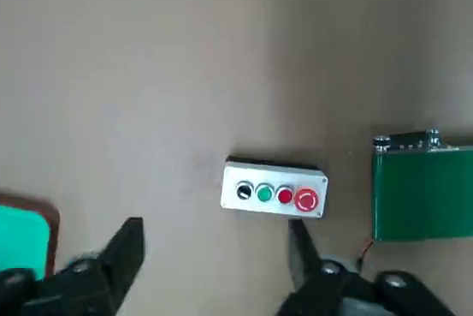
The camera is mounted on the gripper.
- how far the emergency-stop button at (306, 199) from gripper fingers
- 39.6 cm
- how far till the fingertips are even with the green button at (264, 193)
- 36.8 cm
- Left or right of the gripper: the green button at (264, 193)?
- right
